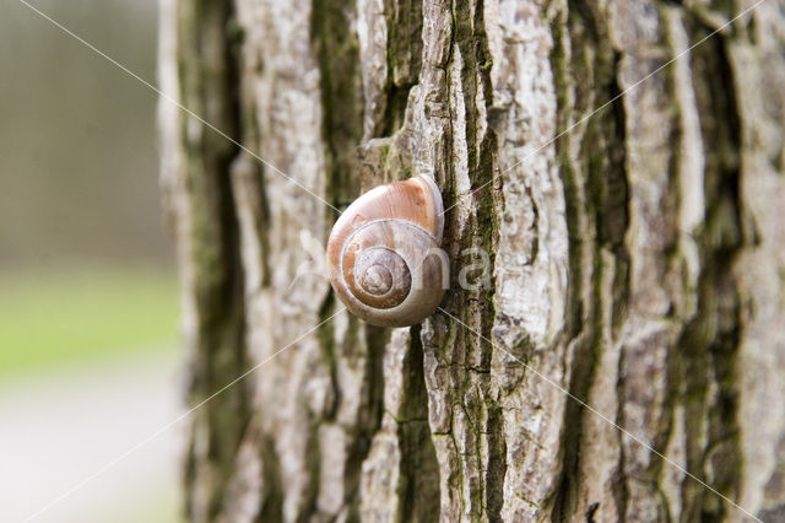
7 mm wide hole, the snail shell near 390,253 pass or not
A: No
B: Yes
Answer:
A
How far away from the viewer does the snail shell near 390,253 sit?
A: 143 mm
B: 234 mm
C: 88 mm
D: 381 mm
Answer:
A
